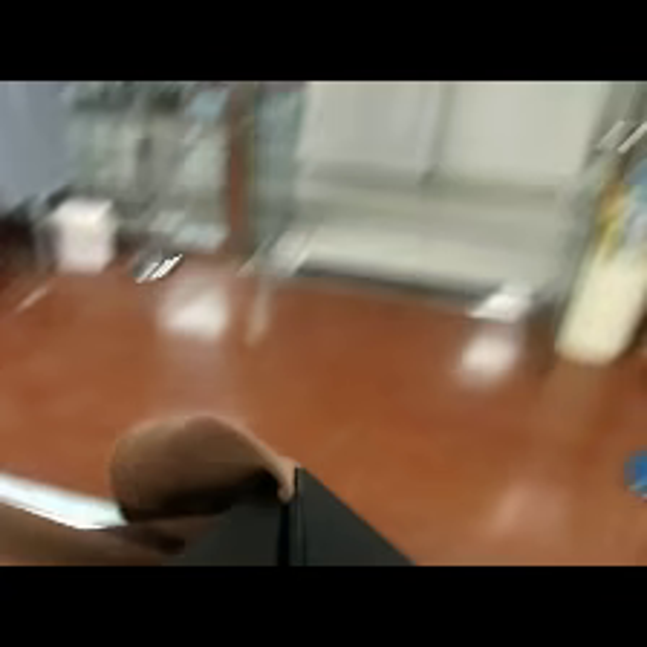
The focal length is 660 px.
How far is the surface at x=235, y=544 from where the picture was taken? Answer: 141 mm
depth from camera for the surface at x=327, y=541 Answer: 144 mm
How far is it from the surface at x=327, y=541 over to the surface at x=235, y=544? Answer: 20 mm
